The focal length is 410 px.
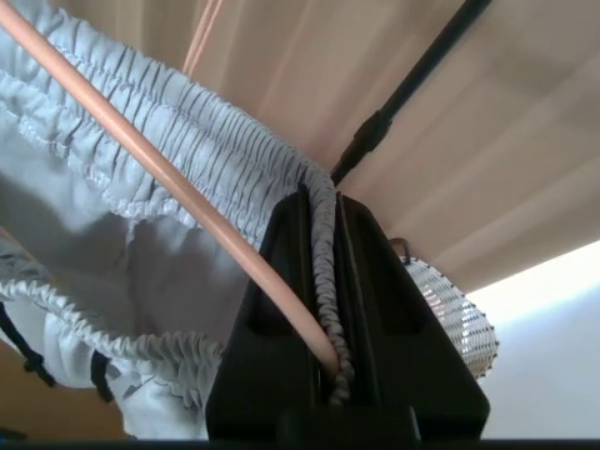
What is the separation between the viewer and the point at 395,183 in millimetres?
1128

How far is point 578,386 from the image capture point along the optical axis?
0.932 metres

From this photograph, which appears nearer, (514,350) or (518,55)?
(518,55)

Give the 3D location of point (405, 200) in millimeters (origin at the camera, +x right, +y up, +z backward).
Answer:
(303, 70, -1177)

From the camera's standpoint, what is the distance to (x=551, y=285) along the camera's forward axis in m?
1.038

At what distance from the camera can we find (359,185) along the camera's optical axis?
115.3 centimetres

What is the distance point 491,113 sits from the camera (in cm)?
87.0

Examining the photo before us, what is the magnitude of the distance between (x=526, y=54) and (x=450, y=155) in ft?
1.001

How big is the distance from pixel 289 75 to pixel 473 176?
552 millimetres

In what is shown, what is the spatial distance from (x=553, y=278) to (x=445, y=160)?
406 millimetres

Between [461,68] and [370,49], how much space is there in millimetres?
180

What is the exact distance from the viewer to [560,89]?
0.798 metres

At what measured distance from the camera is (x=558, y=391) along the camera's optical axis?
3.168ft

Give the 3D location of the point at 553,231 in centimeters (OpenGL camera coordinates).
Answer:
(63.8, -1.7, -103.3)

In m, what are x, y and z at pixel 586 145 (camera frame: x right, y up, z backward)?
(0.637, 0.177, -0.911)

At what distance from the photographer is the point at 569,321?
979mm

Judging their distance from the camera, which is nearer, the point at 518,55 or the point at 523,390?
the point at 518,55

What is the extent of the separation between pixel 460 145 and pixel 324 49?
41.1 centimetres

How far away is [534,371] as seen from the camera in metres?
1.023

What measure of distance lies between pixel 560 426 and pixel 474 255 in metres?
0.461
